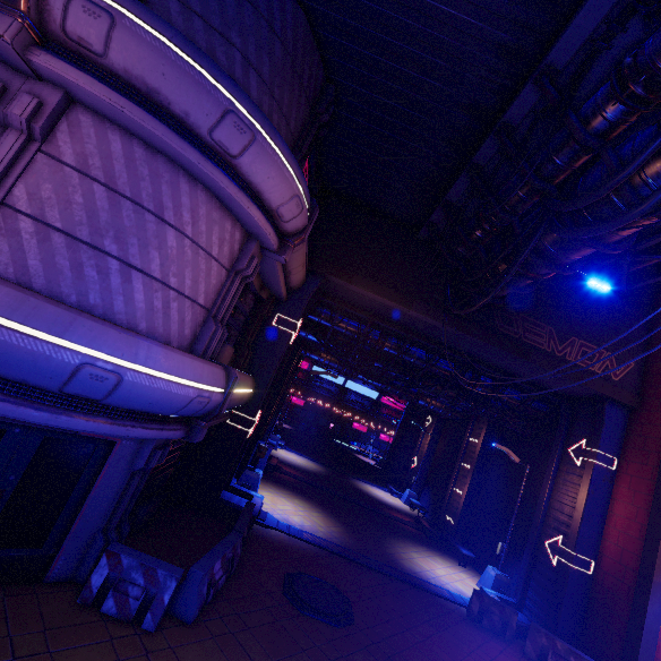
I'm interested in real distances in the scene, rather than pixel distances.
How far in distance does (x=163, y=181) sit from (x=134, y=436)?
4.51 m

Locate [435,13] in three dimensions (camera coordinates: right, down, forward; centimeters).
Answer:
(210, -634, 702)

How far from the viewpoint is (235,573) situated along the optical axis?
9.59m

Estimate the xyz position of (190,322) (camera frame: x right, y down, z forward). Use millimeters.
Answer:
(-2917, -186, 7715)

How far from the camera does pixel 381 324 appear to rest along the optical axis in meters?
16.8

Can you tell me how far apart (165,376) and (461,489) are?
21.9 meters

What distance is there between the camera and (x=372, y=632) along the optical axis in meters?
9.45

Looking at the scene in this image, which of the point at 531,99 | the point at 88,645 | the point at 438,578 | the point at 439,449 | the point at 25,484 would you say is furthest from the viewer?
the point at 439,449

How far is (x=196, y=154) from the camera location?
20.4ft

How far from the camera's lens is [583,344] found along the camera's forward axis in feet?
46.8

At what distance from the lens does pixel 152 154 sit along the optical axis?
6373 mm

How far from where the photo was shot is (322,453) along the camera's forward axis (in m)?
36.9

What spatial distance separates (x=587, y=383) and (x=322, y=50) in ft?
47.6

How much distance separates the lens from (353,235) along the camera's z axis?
14.3 metres

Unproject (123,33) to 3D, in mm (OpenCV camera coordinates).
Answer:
(-3018, -4362, 5328)

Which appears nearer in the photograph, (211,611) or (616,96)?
(616,96)

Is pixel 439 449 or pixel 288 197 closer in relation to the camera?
pixel 288 197

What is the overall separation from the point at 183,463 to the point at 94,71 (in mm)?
10713

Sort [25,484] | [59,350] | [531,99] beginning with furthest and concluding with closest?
[531,99], [25,484], [59,350]

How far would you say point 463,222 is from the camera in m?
12.5

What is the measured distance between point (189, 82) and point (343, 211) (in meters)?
9.31

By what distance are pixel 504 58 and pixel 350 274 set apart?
26.1ft

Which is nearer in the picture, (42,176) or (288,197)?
(42,176)
